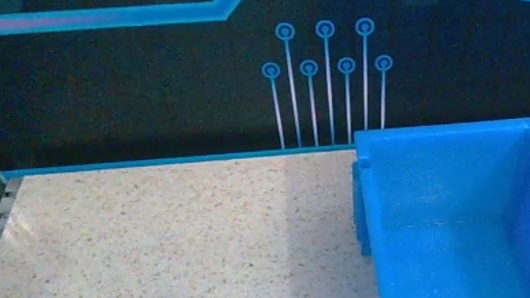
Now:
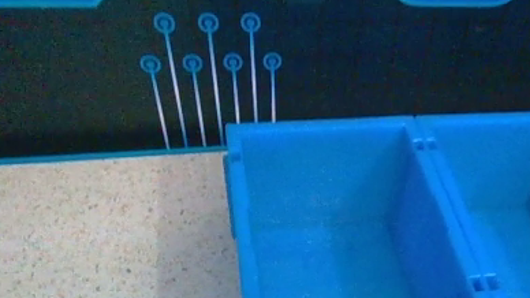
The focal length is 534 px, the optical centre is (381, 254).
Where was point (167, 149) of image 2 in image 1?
[282, 149]
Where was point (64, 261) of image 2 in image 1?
[195, 255]
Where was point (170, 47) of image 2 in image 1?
[289, 53]
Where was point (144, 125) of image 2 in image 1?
[263, 127]
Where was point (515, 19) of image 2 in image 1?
out of view
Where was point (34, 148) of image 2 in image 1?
[167, 150]
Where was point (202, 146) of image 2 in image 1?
[315, 146]
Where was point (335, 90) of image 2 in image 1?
[443, 89]
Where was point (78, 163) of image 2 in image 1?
[205, 163]
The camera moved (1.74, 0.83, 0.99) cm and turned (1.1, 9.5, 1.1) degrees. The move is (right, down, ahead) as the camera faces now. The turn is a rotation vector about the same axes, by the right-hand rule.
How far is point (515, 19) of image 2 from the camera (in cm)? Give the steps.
Match in image 1: out of view, so can't triangulate
Depth ≈ 54.4 cm
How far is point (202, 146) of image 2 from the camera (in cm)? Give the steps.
Match in image 1: (315, 146)
Lens distortion: small
With the camera's turn undone = (315, 146) rotated by (-1.1, -9.5, -1.1) degrees = (221, 155)
Shift in x = 221 − 202 = 19 px
Pixels from centre = 221 − 381 = -160 px
Depth = (focal length × move right − pixels from centre × move ahead) ÷ shift = (534 × 1.74 − (-160) × 0.99) ÷ 19 = (929.16 − (-158.4)) ÷ 19 = 1087.56 ÷ 19 = 57.2 cm
